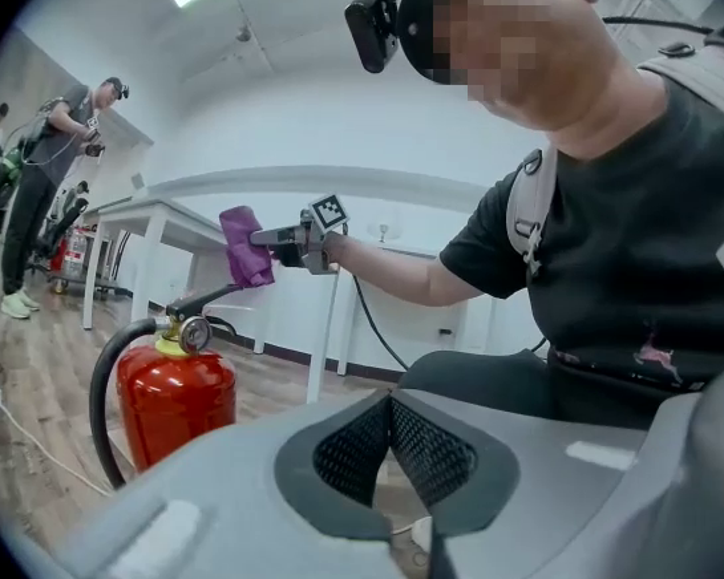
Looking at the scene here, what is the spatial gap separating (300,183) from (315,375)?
1.449 meters

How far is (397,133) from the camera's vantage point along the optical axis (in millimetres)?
1313

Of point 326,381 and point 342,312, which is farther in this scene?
point 342,312

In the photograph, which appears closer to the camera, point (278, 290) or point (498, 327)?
point (498, 327)

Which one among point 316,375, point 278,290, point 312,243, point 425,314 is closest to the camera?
point 312,243

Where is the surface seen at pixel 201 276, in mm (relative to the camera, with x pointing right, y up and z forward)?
(-1438, 117, 1574)

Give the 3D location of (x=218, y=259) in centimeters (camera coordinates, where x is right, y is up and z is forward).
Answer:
(-123.1, 25.7, 155.4)

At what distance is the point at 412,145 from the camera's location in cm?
128.1

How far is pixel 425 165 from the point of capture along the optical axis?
4.082 feet

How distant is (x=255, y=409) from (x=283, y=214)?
4.474ft

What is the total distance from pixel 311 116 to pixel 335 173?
2.358 ft

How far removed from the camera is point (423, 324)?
4.081 feet

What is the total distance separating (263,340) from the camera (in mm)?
1421

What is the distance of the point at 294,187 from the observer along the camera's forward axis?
153.1 cm

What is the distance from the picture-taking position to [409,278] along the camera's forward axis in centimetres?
38.7

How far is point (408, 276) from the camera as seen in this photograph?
1.269ft

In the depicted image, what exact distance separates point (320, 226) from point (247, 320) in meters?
1.424
